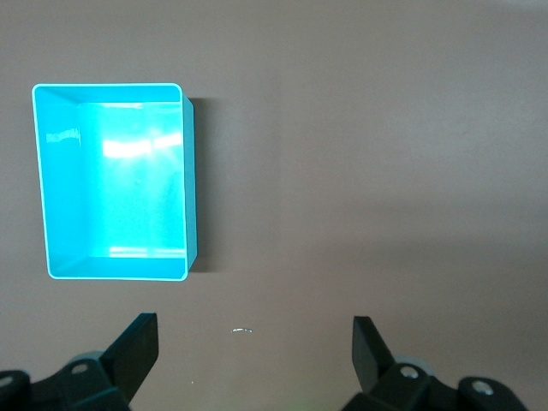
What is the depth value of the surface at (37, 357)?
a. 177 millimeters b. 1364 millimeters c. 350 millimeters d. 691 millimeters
d
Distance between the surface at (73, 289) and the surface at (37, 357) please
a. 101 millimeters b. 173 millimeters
b
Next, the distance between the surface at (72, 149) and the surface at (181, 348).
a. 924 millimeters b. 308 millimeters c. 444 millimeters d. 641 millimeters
c
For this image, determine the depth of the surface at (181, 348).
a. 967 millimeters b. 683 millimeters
b
